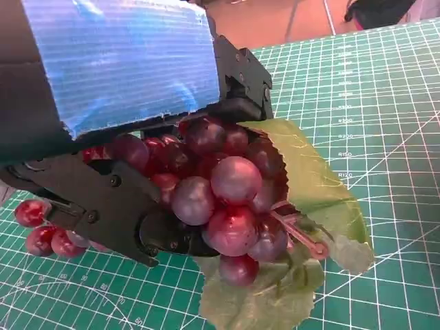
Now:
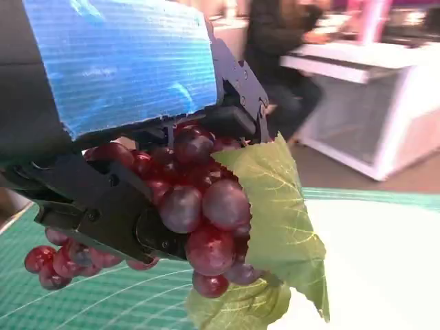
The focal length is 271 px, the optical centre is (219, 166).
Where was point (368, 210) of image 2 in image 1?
out of view
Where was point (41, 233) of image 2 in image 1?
hidden
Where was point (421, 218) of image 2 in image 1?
out of view
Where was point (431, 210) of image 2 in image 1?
out of view
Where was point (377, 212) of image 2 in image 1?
out of view
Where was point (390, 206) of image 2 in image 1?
out of view
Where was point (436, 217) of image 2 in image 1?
out of view
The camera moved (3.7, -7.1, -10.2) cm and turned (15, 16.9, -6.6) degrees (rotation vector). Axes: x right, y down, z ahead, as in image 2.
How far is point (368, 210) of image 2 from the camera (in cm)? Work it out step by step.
Match in image 1: out of view, so can't triangulate
Estimated depth ≈ 35.6 cm
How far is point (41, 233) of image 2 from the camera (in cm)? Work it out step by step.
Match in image 1: hidden, so can't triangulate
Estimated depth ≈ 33.4 cm
